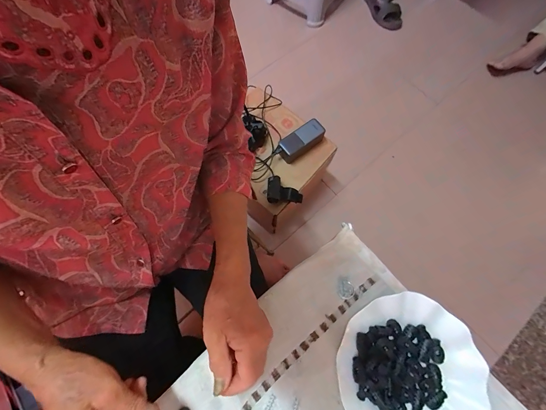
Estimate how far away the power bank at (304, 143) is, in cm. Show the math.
Edge pixels: (280, 155), (322, 125)
True size ≈ 14.3 cm
Size in pixels = √((322 − 280)² + (155 − 125)²) = 52 px
Focal length ≈ 270 px
Depth = focal length × true size ÷ size in pixels = 270 × 14.3 ÷ 52 = 74.2 cm
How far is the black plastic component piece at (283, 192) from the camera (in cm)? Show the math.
Edge pixels: (266, 195), (303, 196)
True size ≈ 9.5 cm
Size in pixels = √((303 − 266)² + (196 − 195)²) = 37 px
Depth = focal length × true size ÷ size in pixels = 270 × 9.5 ÷ 37 = 69.3 cm
